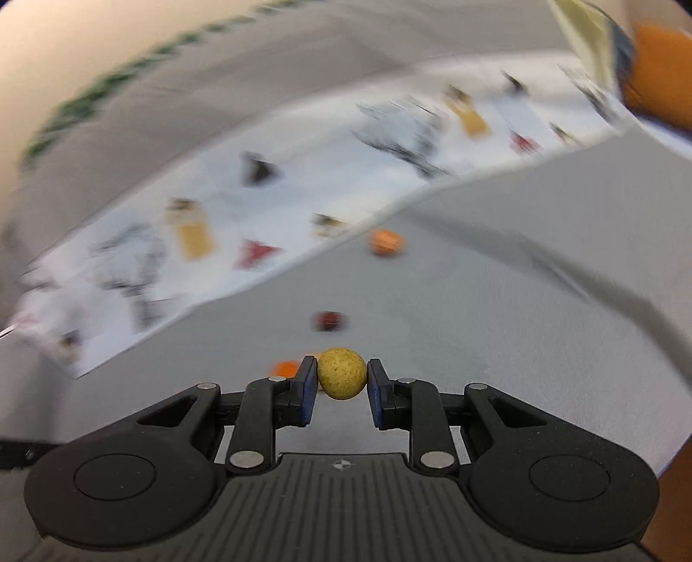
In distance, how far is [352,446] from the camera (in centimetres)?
25.9

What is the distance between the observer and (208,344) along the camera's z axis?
42.7 centimetres

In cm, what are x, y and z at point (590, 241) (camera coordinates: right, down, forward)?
(31.7, -6.3, 32.4)

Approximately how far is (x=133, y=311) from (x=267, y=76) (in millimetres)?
526

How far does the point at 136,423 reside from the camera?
6.4 centimetres

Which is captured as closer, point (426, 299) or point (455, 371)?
point (455, 371)

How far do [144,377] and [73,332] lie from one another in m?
0.275

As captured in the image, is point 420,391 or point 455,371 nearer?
point 420,391

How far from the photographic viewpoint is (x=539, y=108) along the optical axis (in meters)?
0.588

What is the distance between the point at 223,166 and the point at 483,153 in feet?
1.722

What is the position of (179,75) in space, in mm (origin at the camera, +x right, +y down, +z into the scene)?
(-324, -425, 473)

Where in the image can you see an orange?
(286, 368)

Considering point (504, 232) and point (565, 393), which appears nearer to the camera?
point (565, 393)

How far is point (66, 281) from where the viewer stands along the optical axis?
1.637 ft

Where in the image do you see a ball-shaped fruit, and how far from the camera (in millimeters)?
[342,374], 124 millimeters

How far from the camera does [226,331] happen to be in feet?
1.436

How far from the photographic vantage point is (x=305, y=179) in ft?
1.901

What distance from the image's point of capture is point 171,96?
48.1 centimetres

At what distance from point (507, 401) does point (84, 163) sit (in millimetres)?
769
